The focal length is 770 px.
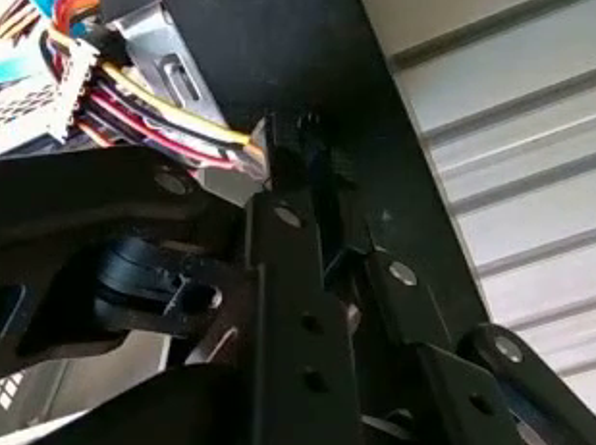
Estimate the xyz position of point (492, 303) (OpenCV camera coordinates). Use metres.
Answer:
(0.100, 0.042, 0.401)

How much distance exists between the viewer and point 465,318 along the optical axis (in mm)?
183

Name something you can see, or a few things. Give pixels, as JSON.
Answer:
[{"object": "wires", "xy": [184, 120]}]

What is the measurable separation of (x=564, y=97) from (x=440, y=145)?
56mm

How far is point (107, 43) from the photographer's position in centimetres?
16.2

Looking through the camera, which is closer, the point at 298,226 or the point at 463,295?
the point at 298,226

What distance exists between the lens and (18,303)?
92mm

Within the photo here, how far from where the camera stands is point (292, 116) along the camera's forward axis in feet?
0.526

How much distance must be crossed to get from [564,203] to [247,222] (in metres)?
0.287

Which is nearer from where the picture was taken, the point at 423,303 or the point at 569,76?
the point at 423,303

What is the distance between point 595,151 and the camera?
1.170 feet

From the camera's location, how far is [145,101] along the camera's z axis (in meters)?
0.165

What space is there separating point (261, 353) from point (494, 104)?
28.4 centimetres

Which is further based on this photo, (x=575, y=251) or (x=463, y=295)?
(x=575, y=251)

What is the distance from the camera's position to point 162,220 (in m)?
0.107

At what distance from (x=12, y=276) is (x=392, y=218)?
0.330 feet

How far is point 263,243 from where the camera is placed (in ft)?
0.352

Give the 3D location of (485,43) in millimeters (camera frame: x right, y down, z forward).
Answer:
(79, -76, 331)
